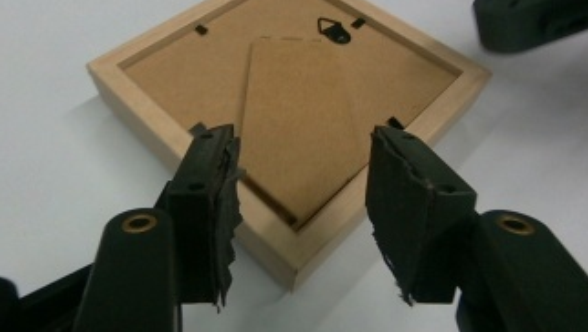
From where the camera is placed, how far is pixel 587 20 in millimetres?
139

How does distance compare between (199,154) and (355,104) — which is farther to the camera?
(355,104)

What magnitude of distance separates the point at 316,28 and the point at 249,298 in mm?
122

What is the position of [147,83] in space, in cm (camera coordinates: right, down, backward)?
(-6.1, -3.5, -15.9)

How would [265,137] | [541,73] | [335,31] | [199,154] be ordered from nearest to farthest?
[199,154]
[265,137]
[335,31]
[541,73]

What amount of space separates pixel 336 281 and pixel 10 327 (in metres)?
0.111

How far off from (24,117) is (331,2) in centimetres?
15.8

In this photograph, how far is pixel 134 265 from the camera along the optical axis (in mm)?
61

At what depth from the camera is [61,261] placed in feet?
0.475

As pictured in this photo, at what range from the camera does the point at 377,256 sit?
155mm

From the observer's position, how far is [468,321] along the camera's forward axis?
0.073m

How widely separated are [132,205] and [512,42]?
6.22 inches

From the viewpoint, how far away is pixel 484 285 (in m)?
0.070

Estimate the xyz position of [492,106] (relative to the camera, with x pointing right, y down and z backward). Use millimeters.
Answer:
(98, -30, -201)

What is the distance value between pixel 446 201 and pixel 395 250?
0.066 feet

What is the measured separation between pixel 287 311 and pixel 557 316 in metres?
0.100

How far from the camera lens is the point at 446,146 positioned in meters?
0.186

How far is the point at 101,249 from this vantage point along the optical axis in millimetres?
64

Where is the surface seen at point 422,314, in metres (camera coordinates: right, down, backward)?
(0.045, 0.052, -0.145)

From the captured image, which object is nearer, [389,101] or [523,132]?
[389,101]

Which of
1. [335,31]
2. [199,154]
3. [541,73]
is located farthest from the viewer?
[541,73]

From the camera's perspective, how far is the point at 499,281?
0.064m
